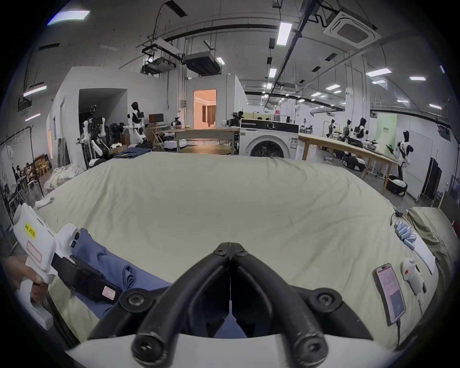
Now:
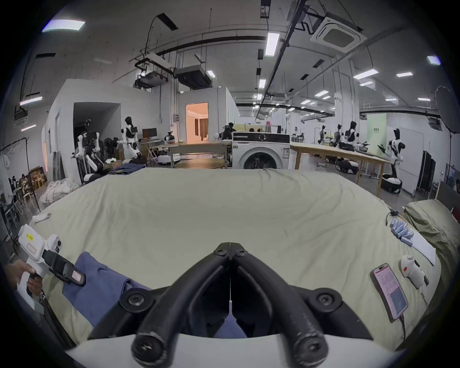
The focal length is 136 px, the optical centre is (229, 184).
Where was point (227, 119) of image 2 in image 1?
[235, 106]
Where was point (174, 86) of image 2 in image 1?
[182, 72]
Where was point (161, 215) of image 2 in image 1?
[165, 198]
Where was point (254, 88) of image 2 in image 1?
[264, 77]
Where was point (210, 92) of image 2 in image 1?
[219, 79]
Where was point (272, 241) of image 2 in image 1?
[276, 230]
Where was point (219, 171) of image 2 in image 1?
[225, 157]
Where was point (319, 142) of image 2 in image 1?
[327, 136]
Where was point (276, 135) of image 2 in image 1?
[285, 125]
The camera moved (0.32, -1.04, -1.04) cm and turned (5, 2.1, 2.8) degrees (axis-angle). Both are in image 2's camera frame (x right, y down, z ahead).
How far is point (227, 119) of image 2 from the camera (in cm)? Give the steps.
Same point in image 1: (235, 106)
Lens distortion: too large to triangulate
Depth ≈ 606.8 cm
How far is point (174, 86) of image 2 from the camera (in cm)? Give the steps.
Same point in image 1: (182, 72)
Lens distortion: too large to triangulate
Depth ≈ 498.1 cm
